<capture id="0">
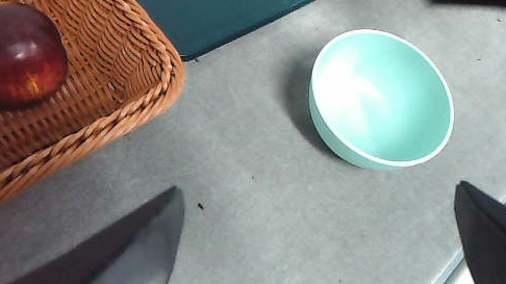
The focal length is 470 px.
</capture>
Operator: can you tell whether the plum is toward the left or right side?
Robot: Left.
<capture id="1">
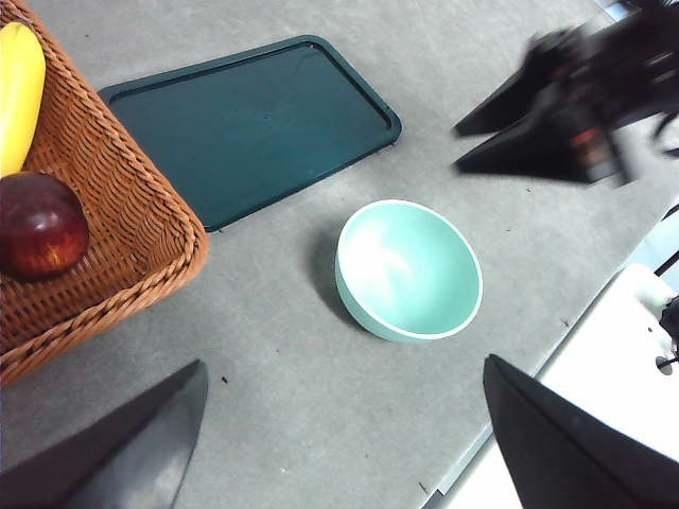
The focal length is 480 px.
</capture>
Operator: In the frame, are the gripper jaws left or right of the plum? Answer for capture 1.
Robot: Right.
